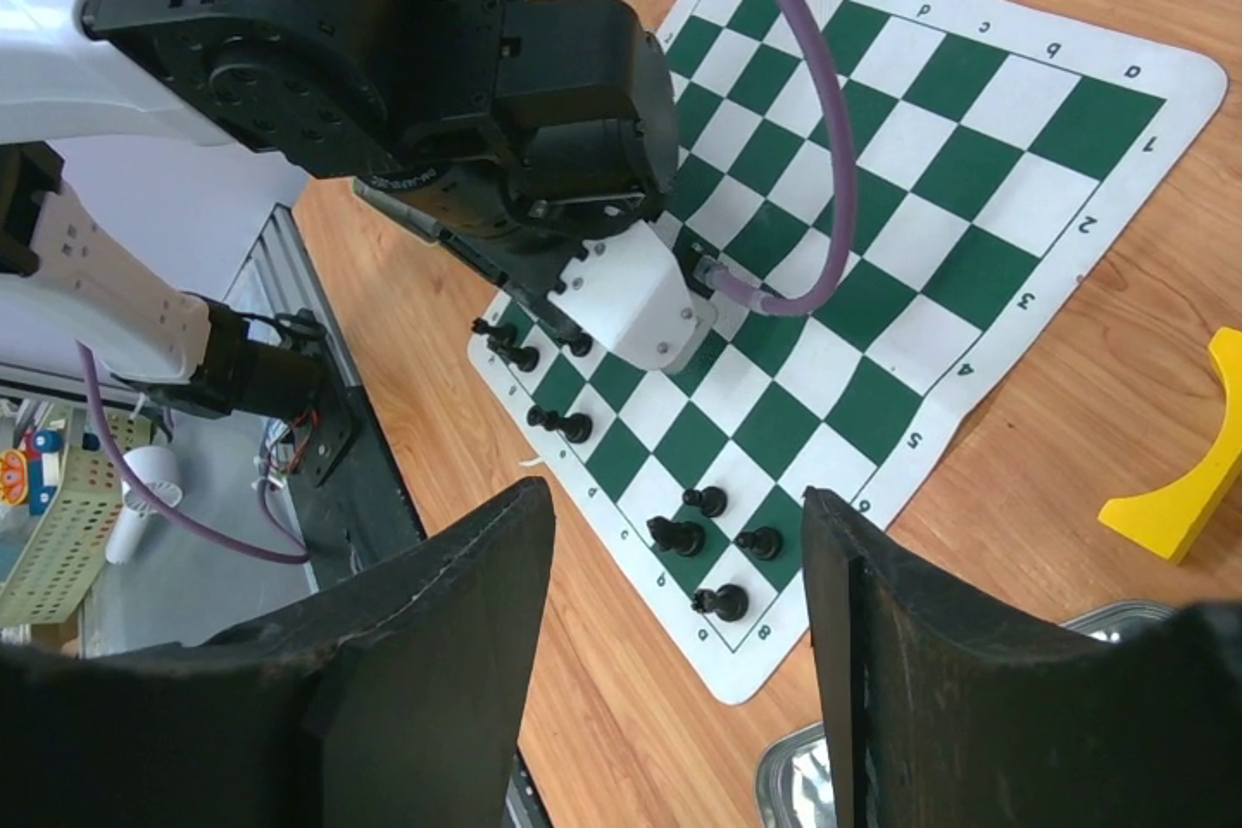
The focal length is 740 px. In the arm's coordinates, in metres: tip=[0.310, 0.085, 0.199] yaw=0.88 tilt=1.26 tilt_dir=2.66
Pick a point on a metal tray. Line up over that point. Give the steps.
Metal tray: at (794, 775)
Spot straight below the gripper: (956, 572)
Gap right in the image ~ -0.076 m
Gap up in the image ~ -0.079 m
Image right, in the arm's axes = (cos(yaw), sin(yaw)) = (cos(0.88), sin(0.88)) = (0.637, 0.771)
Image up, in the arm's axes = (-sin(yaw), cos(yaw)) = (-0.771, 0.637)
Move = gap right * image right + gap up * image up = -0.076 * (0.637, 0.771) + (-0.079) * (-0.771, 0.637) = (0.012, -0.109) m
New position = tip + move = (0.310, 0.085) + (0.012, -0.109) = (0.322, -0.024) m
Distance to move = sqrt(0.012**2 + (-0.109)**2) = 0.110 m
Already lined up (within 0.02 m)? 0.110 >= 0.02, so no
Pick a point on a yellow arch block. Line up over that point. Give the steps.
Yellow arch block: at (1160, 518)
Spot straight below the gripper: (956, 572)
Gap right in the image ~ 0.075 m
Gap up in the image ~ 0.010 m
Image right, in the arm's axes = (cos(yaw), sin(yaw)) = (cos(0.88), sin(0.88)) = (0.637, 0.771)
Image up, in the arm's axes = (-sin(yaw), cos(yaw)) = (-0.771, 0.637)
Move = gap right * image right + gap up * image up = 0.075 * (0.637, 0.771) + 0.010 * (-0.771, 0.637) = (0.040, 0.064) m
New position = tip + move = (0.310, 0.085) + (0.040, 0.064) = (0.350, 0.149) m
Distance to move = sqrt(0.040**2 + 0.064**2) = 0.075 m
Already lined up (within 0.02 m)? 0.075 >= 0.02, so no
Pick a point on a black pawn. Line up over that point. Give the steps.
Black pawn: at (723, 602)
Spot straight below the gripper: (956, 572)
Gap right in the image ~ -0.107 m
Gap up in the image ~ -0.007 m
Image right, in the arm's axes = (cos(yaw), sin(yaw)) = (cos(0.88), sin(0.88)) = (0.637, 0.771)
Image up, in the arm's axes = (-sin(yaw), cos(yaw)) = (-0.771, 0.637)
Move = gap right * image right + gap up * image up = -0.107 * (0.637, 0.771) + (-0.007) * (-0.771, 0.637) = (-0.063, -0.087) m
New position = tip + move = (0.310, 0.085) + (-0.063, -0.087) = (0.247, -0.002) m
Distance to move = sqrt((-0.063)**2 + (-0.087)**2) = 0.107 m
Already lined up (within 0.02 m)? 0.107 >= 0.02, so no
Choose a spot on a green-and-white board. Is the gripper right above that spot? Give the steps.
Green-and-white board: at (1028, 112)
Spot straight below the gripper: (956, 572)
Gap right in the image ~ 0.055 m
Gap up in the image ~ 0.192 m
Image right, in the arm's axes = (cos(yaw), sin(yaw)) = (cos(0.88), sin(0.88)) = (0.637, 0.771)
Image up, in the arm's axes = (-sin(yaw), cos(yaw)) = (-0.771, 0.637)
Move = gap right * image right + gap up * image up = 0.055 * (0.637, 0.771) + 0.192 * (-0.771, 0.637) = (-0.113, 0.165) m
New position = tip + move = (0.310, 0.085) + (-0.113, 0.165) = (0.197, 0.250) m
Distance to move = sqrt((-0.113)**2 + 0.165**2) = 0.200 m
Lined up (within 0.02 m)? 0.200 >= 0.02, so no
